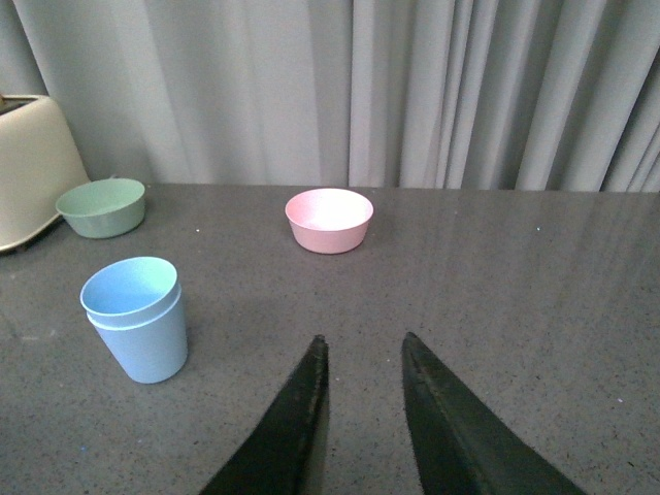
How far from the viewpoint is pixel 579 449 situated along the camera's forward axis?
32.4 cm

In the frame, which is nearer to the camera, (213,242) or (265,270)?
(265,270)

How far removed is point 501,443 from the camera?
64 millimetres

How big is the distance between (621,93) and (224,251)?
2.031ft

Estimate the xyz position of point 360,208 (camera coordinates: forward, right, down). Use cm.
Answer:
(58.8, 4.3, -6.2)

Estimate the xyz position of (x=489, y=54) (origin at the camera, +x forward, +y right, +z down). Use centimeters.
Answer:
(59.2, 23.1, -28.8)

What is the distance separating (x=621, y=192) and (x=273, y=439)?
0.844m

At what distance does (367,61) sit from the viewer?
23.22 inches

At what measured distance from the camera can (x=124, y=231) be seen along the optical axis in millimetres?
599

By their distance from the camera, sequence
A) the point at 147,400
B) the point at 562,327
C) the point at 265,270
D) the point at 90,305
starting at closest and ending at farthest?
1. the point at 90,305
2. the point at 147,400
3. the point at 562,327
4. the point at 265,270

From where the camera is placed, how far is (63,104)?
676 mm

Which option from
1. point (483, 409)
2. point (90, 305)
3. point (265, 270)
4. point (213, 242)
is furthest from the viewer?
point (213, 242)

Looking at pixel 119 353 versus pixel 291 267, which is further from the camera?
pixel 291 267

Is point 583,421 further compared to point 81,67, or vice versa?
point 81,67

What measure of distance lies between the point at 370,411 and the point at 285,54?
1.674 ft

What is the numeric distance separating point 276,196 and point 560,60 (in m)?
0.479

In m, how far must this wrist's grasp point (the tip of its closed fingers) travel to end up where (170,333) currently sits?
0.294

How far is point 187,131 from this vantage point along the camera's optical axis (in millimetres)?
689

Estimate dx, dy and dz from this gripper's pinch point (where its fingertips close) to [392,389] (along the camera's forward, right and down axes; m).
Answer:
(0.270, 0.048, 0.101)

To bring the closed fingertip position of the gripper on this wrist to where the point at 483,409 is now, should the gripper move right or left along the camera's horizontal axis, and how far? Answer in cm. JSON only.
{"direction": "right", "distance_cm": 1.9}

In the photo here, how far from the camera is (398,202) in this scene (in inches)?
26.93

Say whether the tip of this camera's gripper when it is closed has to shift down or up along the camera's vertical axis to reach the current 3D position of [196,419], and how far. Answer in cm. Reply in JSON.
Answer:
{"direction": "down", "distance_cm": 11.9}

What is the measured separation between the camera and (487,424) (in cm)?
6.9

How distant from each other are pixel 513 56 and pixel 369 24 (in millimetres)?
219

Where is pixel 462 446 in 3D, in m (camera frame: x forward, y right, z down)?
(0.065, 0.021, 0.031)

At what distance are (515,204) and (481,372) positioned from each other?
389mm

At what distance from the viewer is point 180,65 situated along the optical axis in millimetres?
632
